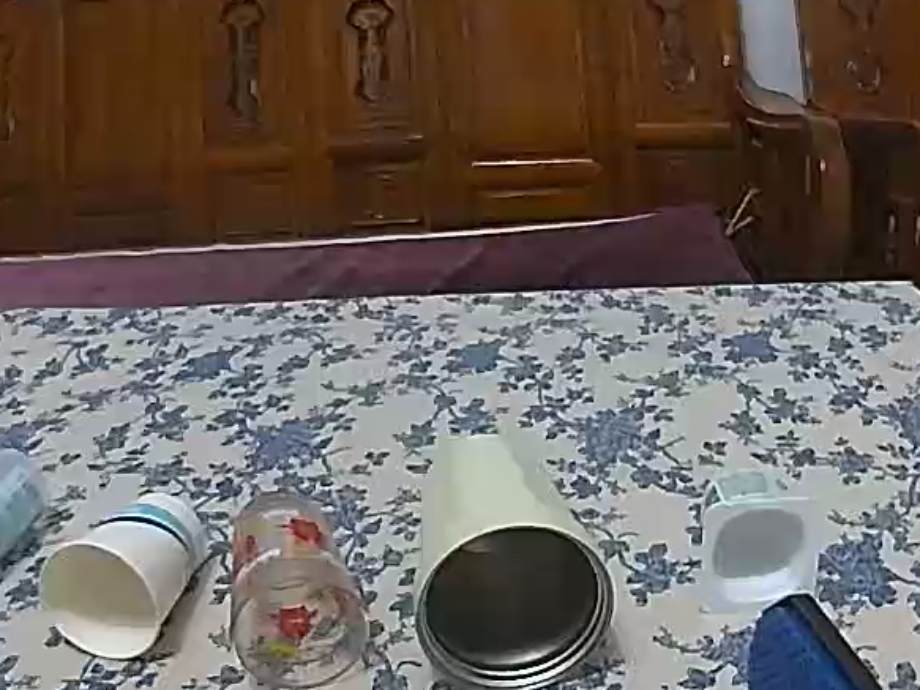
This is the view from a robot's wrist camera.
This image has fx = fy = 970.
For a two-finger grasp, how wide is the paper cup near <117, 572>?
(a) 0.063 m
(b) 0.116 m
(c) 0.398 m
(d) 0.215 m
(a)
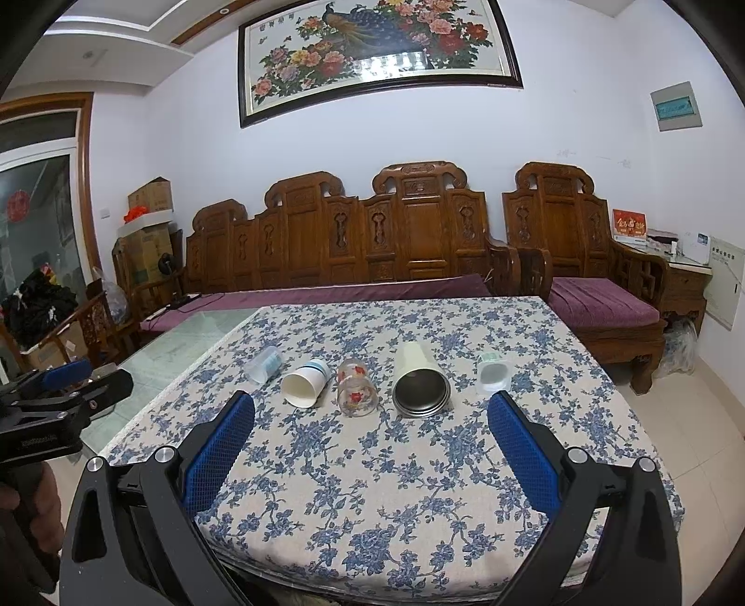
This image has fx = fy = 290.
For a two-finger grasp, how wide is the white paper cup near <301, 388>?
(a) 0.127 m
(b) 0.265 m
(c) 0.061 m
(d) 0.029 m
(c)
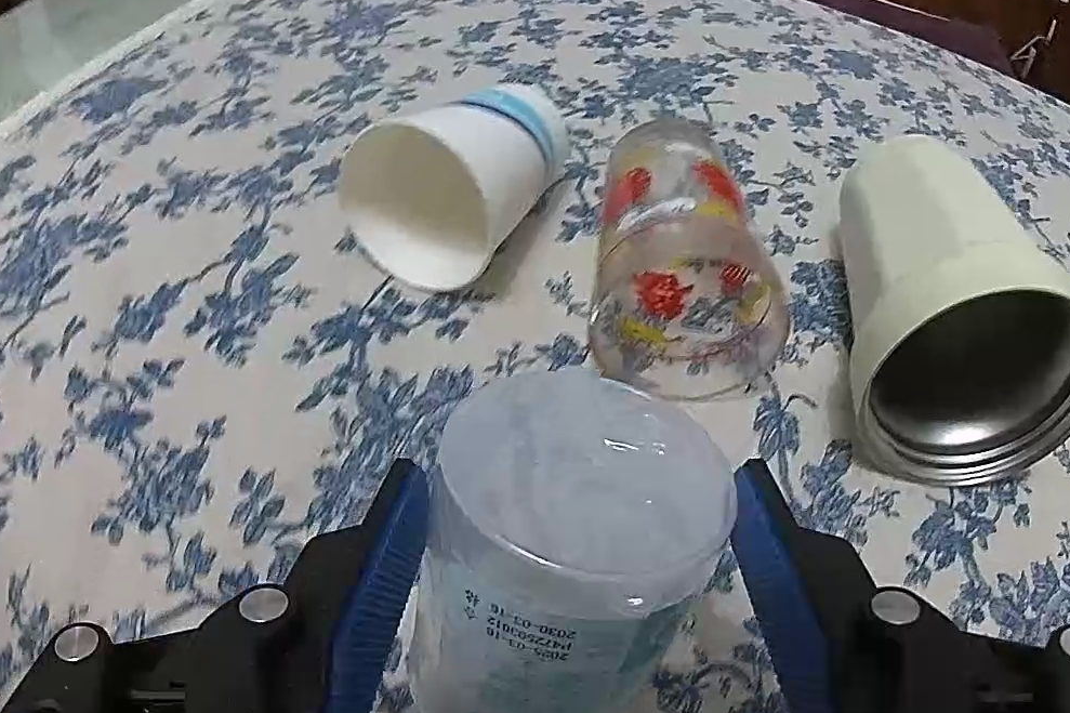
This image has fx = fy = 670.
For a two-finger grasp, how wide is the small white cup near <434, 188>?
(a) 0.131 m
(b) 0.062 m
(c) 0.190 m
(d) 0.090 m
(b)
